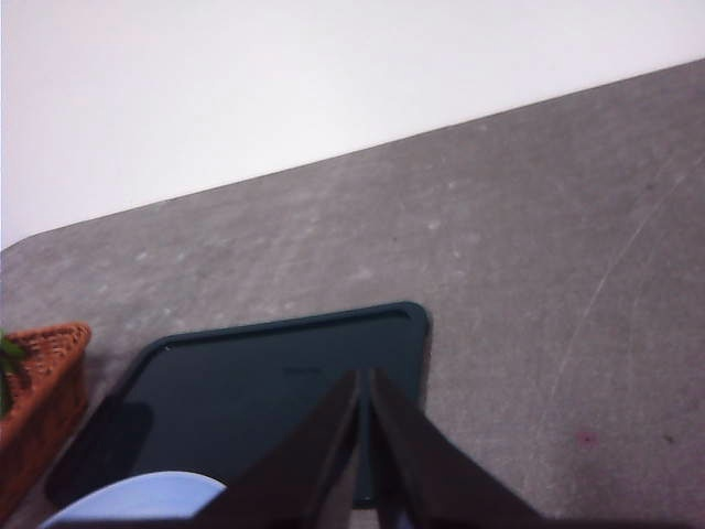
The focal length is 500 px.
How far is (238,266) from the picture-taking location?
0.556 metres

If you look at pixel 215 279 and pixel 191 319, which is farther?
pixel 215 279

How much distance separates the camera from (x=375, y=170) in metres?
0.661

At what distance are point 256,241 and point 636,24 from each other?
1.713ft

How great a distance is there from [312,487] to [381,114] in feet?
2.239

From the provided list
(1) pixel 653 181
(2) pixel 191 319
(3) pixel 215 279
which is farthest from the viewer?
(3) pixel 215 279

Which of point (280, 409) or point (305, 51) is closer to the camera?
point (280, 409)

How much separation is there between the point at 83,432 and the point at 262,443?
16.6cm

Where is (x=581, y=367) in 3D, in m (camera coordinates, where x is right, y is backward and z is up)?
(0.129, -0.295, -0.061)

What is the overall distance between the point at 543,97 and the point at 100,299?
61.7 cm

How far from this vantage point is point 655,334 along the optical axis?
0.977 feet

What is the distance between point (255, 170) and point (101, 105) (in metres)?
0.249

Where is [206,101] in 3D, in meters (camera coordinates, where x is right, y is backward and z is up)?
(-0.230, -0.739, 0.238)

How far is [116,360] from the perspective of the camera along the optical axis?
47.1 cm

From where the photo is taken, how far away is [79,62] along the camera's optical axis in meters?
0.736

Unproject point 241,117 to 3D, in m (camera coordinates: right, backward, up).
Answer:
(-0.179, -0.743, 0.217)

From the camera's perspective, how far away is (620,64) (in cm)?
62.4

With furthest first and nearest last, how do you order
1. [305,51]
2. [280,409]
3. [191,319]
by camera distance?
[305,51]
[191,319]
[280,409]

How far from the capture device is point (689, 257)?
0.341 meters

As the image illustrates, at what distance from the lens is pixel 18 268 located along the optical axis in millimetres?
814

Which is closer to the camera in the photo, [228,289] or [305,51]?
[228,289]

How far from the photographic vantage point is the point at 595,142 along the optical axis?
523 millimetres
